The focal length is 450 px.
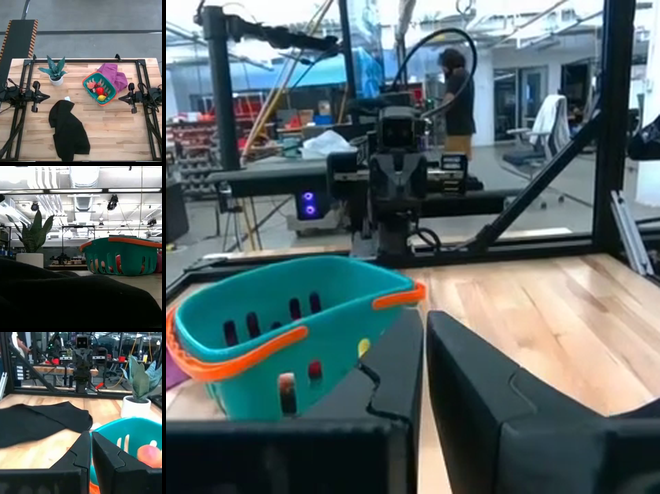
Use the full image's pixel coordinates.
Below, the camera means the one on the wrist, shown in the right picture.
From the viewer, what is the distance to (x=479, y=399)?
65 mm

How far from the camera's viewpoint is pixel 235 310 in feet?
1.617

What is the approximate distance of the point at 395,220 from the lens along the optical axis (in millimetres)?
732

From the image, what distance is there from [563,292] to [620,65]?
0.360 metres

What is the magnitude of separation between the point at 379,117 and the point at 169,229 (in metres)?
3.497

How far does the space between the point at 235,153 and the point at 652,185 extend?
338.4 cm

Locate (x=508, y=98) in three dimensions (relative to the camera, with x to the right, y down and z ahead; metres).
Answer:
(0.944, -1.490, 4.531)

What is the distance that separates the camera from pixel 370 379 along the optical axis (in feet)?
0.227

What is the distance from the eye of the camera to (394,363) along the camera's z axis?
0.247ft

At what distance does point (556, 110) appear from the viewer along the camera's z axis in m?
3.837

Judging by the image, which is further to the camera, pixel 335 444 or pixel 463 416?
pixel 463 416

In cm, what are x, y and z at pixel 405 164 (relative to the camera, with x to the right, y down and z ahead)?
(-1.1, -10.5, 56.8)

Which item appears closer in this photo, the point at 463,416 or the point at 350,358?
the point at 463,416

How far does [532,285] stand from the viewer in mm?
645

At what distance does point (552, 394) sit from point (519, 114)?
483.5cm

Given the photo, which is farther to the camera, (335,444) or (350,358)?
(350,358)

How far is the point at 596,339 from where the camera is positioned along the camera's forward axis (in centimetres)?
49.9
